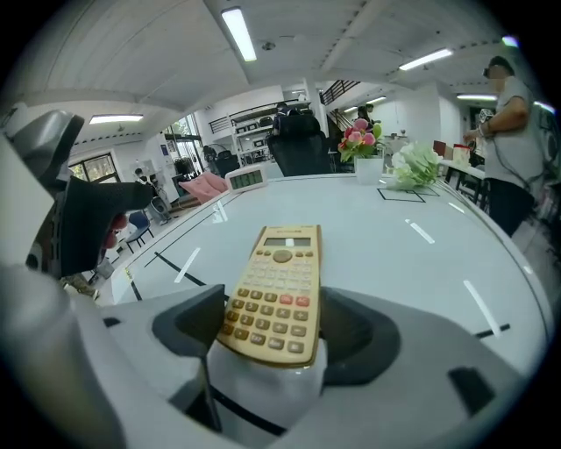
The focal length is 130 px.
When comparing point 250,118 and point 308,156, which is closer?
point 308,156

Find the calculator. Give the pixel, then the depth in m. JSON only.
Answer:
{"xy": [276, 288], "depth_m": 0.109}

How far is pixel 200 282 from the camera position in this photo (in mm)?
149

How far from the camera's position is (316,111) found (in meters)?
2.51

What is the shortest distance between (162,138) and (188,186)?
4.47 metres

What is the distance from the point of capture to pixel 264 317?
3.33 inches

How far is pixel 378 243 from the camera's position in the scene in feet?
0.46

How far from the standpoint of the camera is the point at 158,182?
129.19 inches

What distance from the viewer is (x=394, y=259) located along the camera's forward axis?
114mm

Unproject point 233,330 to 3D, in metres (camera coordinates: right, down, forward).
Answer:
(-0.028, 0.074, 0.077)

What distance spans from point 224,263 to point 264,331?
11.5 centimetres

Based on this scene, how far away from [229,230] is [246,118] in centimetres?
346.7

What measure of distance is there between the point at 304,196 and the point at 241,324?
281mm

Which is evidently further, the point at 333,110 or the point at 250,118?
the point at 333,110

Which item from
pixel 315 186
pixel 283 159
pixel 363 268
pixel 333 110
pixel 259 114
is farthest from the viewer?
pixel 333 110

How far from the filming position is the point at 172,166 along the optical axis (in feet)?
12.50

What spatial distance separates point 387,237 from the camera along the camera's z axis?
142 millimetres

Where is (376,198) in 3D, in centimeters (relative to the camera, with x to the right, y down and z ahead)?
(20.9, -5.4, 22.7)
